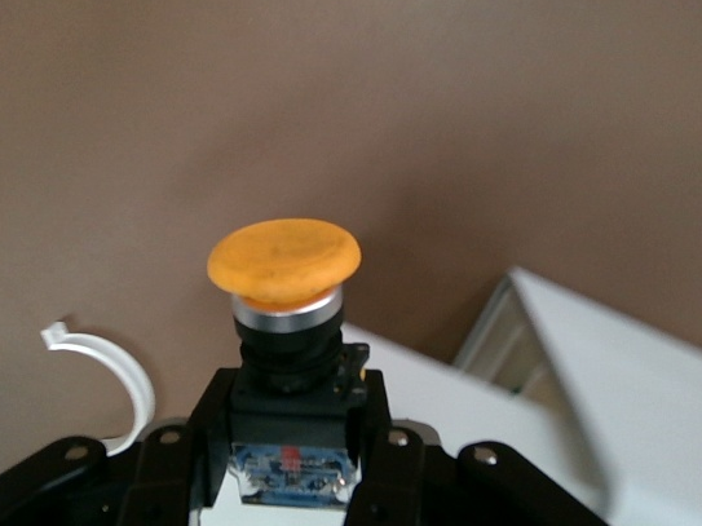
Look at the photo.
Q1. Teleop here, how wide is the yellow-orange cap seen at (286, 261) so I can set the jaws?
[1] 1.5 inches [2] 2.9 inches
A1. [1]

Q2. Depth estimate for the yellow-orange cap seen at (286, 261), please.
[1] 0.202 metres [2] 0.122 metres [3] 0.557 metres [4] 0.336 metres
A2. [2]

